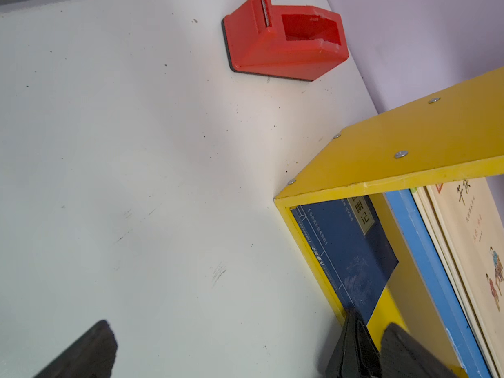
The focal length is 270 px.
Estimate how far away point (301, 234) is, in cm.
32.8
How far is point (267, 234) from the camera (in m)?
0.316
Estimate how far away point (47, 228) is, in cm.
19.8
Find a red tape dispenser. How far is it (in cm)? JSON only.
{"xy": [287, 41], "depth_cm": 30.0}
